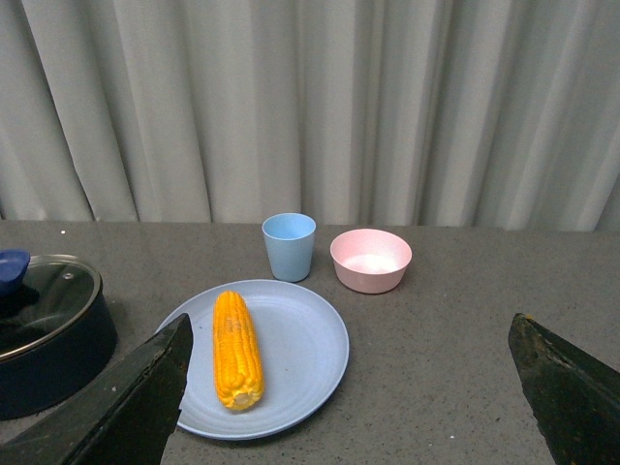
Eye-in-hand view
Prompt: what depth is the plate near [301, 339] at
Use cm. Return JSON.
Response: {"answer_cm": 46.9}

Prompt: Estimate, in the real 3D scene, the distance from the plate near [301, 339] to the surface at [586, 44]. Use cm. Return JSON.
Response: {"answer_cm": 59.3}

Prompt: How far back from the lens is the surface at [566, 230]? Use cm. Return JSON.
Response: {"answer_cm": 72.2}

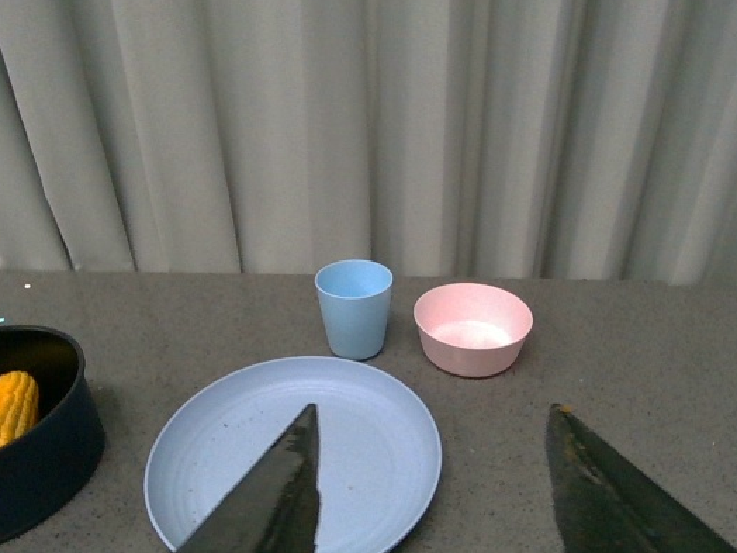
Prompt: what depth is the pot near [10, 467] at
Use cm. Return JSON.
Response: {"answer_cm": 37.2}

Prompt: Estimate, in the real 3D scene, the distance from the pot near [10, 467] to the surface at [44, 476]. Use cm. Return JSON.
Response: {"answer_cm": 3.0}

Prompt: How far back from the lens is the surface at [110, 72]? Use cm. Return JSON.
Response: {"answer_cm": 63.8}

